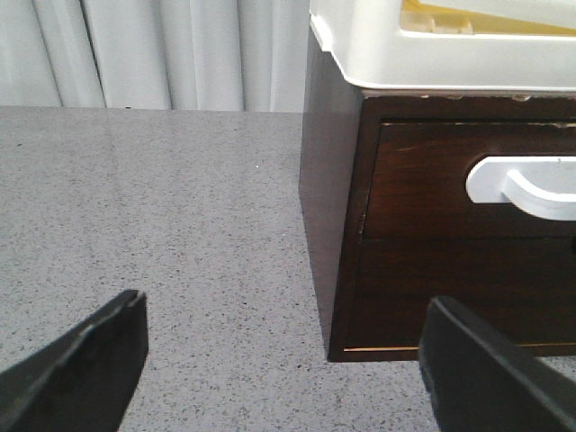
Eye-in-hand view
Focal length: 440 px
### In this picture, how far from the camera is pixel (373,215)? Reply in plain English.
Pixel (373,215) is at a depth of 26.8cm.

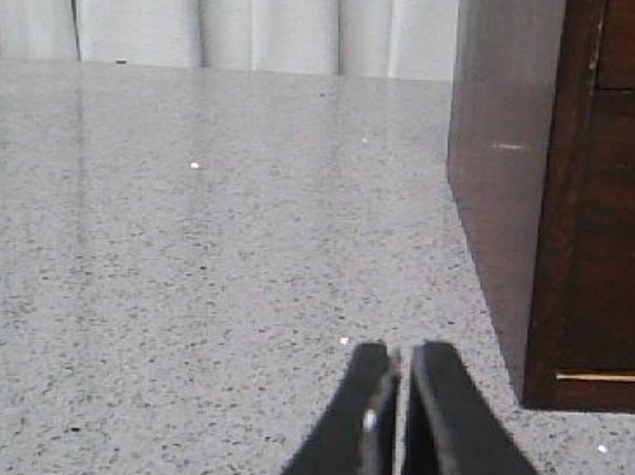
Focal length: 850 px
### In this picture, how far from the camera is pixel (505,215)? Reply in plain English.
Pixel (505,215) is at a depth of 32.7cm.

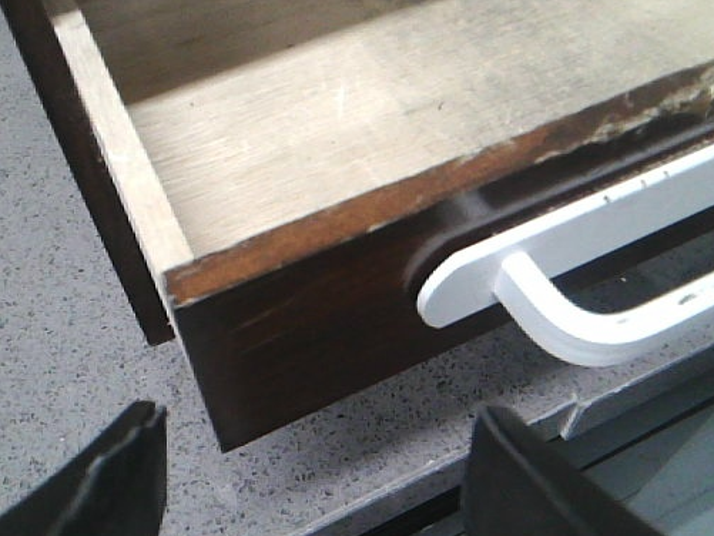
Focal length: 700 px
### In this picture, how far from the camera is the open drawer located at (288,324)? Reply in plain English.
The open drawer located at (288,324) is at a depth of 15.4cm.

